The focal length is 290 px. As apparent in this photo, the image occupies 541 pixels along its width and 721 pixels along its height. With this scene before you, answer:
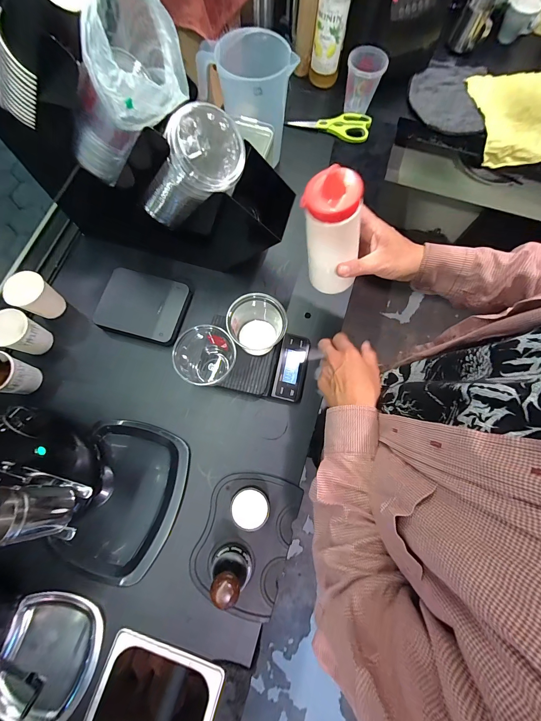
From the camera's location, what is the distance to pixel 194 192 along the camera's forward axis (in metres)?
0.42

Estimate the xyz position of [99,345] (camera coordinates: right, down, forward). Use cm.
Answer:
(-35.0, -3.0, 59.7)

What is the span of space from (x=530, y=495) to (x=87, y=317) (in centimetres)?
69.2

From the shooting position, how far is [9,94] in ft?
1.21

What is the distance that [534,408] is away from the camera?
0.18 metres

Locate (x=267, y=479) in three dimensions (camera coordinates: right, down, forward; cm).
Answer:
(-0.5, 21.0, 51.3)

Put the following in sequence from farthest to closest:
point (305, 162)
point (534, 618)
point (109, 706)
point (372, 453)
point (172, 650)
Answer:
point (305, 162) > point (109, 706) > point (172, 650) > point (372, 453) > point (534, 618)

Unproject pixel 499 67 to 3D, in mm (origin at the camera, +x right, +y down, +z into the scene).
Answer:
(707, -905, 902)

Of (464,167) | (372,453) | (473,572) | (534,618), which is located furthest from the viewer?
(464,167)

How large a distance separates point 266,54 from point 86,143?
0.40 m

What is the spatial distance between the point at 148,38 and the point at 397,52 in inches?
28.63

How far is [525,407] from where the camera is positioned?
19.1 centimetres

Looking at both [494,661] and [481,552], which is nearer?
[494,661]

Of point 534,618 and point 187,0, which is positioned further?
point 187,0

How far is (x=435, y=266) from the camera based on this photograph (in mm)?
397

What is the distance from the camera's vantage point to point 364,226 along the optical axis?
1.298 feet

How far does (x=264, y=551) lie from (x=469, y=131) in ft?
3.53

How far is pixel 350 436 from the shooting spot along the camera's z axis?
0.37m

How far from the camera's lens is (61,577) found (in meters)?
0.48

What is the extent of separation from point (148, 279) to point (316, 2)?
71.4cm

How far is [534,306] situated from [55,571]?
74.7 centimetres

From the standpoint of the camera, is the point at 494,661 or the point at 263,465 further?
the point at 263,465

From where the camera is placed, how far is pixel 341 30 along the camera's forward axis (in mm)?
660
